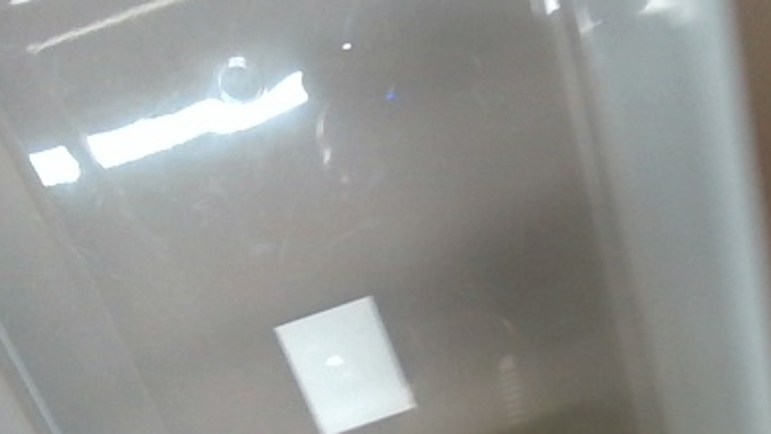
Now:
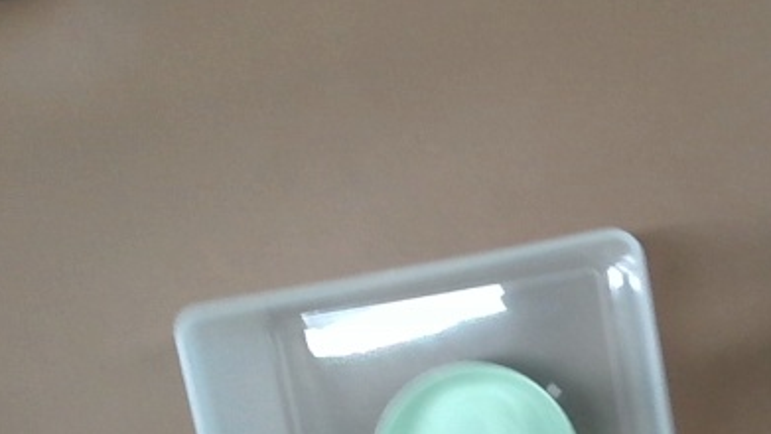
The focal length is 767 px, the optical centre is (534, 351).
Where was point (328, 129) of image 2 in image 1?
out of view
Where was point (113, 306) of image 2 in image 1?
out of view
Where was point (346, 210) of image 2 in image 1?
out of view
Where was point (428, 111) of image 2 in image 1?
out of view
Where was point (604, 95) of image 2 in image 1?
out of view
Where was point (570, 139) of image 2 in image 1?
out of view
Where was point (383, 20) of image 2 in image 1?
out of view
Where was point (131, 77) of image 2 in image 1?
out of view
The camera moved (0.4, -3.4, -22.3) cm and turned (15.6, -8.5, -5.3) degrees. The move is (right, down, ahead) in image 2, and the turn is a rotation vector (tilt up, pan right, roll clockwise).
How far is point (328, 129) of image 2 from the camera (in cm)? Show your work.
Same point in image 1: out of view, so can't triangulate
Depth by eye ~ 48.2 cm
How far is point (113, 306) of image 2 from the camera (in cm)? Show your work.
Same point in image 1: out of view, so can't triangulate
Depth by eye ~ 49.3 cm
